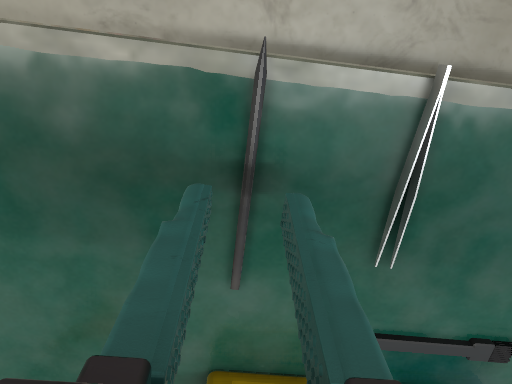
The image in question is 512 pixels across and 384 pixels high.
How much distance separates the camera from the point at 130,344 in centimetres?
7.7

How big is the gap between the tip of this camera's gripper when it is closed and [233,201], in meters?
0.04

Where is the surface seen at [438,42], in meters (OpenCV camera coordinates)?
(0.441, -0.361, 0.880)

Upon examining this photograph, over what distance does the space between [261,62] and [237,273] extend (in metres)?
0.12

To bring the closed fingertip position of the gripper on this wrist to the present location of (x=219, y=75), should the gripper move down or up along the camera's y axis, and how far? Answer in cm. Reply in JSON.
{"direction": "up", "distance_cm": 6.5}

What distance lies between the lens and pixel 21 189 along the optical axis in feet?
0.68

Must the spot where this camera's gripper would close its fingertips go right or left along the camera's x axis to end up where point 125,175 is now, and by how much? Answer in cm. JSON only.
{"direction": "left", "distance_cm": 6.9}

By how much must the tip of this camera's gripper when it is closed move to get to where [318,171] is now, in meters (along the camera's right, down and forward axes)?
(0.039, -0.018, 0.038)

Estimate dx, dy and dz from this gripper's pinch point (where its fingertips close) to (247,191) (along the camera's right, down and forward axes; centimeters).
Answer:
(-0.1, -0.6, 3.6)

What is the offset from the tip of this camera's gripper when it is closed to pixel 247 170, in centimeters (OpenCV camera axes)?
(-0.1, -1.8, 3.1)

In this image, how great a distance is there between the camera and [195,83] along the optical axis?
0.19m

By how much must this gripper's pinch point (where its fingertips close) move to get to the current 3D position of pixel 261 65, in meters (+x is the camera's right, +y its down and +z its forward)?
(0.007, -0.068, 0.010)

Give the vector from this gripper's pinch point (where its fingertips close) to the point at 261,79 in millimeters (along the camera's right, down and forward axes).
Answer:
(7, -62, 12)

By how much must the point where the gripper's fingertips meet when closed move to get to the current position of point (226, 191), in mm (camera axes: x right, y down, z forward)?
(-13, -6, 42)

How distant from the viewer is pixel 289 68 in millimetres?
184

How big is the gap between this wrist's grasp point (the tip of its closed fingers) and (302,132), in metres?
0.06

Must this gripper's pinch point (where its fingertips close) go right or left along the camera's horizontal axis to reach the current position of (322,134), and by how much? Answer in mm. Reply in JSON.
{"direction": "right", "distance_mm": 40}

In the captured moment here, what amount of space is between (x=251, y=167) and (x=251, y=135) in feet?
0.06

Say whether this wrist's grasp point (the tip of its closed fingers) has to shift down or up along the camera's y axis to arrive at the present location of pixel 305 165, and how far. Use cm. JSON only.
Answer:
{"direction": "up", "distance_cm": 2.1}
